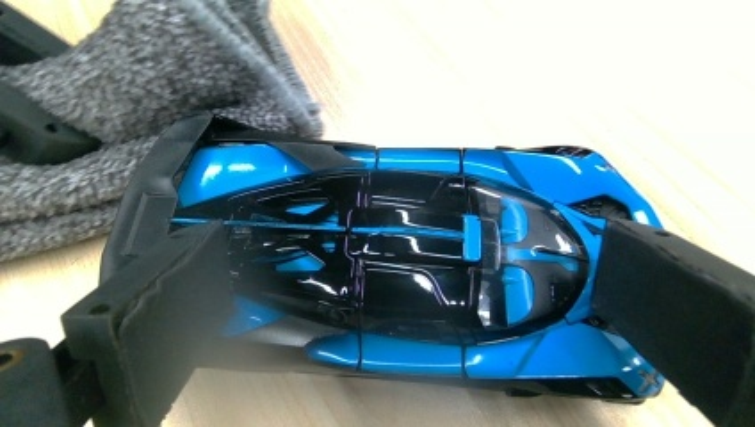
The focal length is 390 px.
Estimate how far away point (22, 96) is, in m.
0.104
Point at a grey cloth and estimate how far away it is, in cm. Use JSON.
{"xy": [178, 57], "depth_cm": 10.5}
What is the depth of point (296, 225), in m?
0.097
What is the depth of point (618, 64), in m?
0.154
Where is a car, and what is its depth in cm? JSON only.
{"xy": [415, 253], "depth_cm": 9.0}
